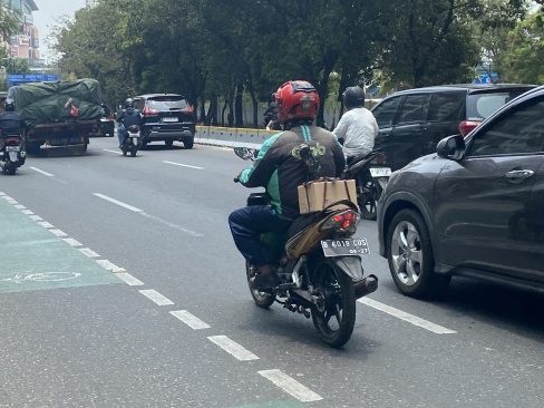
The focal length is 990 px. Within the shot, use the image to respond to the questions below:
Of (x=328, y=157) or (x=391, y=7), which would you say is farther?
(x=391, y=7)

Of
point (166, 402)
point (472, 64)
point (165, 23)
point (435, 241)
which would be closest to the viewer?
point (166, 402)

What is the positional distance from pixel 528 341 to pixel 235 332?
2.01 metres

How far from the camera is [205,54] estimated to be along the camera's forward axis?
51278 mm

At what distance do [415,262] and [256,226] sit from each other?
1.70m

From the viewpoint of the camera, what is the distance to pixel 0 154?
2222 cm

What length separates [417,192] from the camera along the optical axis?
7919 mm

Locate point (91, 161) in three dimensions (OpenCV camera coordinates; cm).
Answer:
(-490, -117, 2694)

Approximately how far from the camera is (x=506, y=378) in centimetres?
581

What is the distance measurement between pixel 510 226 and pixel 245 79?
46.8 m

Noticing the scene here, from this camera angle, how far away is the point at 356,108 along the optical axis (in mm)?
12669

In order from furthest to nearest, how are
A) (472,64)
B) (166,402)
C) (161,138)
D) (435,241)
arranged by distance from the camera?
1. (472,64)
2. (161,138)
3. (435,241)
4. (166,402)

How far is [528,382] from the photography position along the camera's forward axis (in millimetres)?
5711

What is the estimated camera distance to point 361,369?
6.06 meters

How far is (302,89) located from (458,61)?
33.0 meters

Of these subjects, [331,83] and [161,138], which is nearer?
[161,138]

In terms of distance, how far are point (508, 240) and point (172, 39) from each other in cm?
5066

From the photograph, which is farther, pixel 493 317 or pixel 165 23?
pixel 165 23

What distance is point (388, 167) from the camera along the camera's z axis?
1312 cm

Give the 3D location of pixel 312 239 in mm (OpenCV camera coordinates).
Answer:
(266, 229, 6500)

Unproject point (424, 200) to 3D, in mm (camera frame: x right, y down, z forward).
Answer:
(1193, -31, 7822)

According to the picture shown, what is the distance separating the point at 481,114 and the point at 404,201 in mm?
5441

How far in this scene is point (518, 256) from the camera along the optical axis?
265 inches
